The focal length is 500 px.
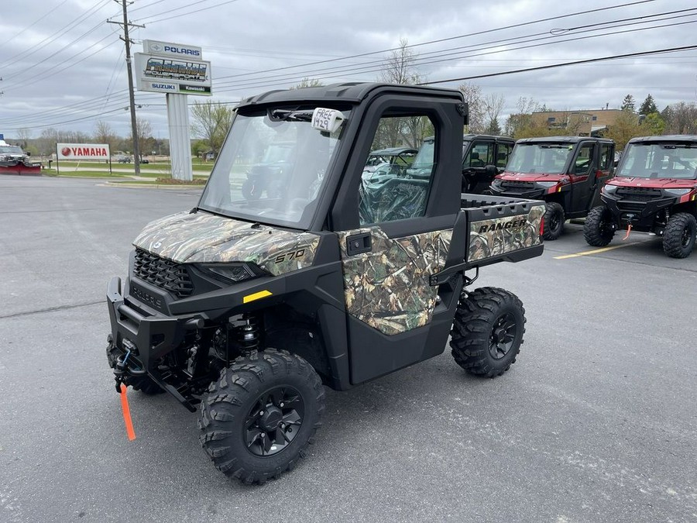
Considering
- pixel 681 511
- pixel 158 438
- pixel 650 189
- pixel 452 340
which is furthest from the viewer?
pixel 650 189

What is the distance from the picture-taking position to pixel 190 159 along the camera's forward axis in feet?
92.7

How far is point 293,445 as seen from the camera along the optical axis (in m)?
2.92

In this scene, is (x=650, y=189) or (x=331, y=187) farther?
(x=650, y=189)

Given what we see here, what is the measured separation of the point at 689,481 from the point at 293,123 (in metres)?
3.15

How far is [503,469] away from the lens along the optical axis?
3004 mm

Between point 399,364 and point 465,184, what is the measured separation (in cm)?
1120

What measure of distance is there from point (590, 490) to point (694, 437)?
110cm

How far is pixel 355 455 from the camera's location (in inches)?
123

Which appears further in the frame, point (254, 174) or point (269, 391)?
point (254, 174)

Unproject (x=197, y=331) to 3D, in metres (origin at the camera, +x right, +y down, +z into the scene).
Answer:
(-0.90, 0.42, 3.02)

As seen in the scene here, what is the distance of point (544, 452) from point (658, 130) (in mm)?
45074

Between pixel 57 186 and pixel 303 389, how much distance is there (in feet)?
82.8

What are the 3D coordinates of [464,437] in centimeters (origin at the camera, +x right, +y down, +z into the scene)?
(77, 117, 335)

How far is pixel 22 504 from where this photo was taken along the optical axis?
2.67m

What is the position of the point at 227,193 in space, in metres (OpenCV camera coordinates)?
(-0.84, -0.47, 3.49)

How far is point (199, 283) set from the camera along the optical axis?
2.72m

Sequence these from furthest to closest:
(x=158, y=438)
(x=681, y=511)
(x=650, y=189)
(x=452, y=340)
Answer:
(x=650, y=189)
(x=452, y=340)
(x=158, y=438)
(x=681, y=511)

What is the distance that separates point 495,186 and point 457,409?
8839mm

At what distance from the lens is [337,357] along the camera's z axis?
301 cm

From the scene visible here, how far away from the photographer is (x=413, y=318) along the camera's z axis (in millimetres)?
3402

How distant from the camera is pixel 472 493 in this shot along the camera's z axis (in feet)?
9.15

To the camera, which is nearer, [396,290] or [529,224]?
[396,290]
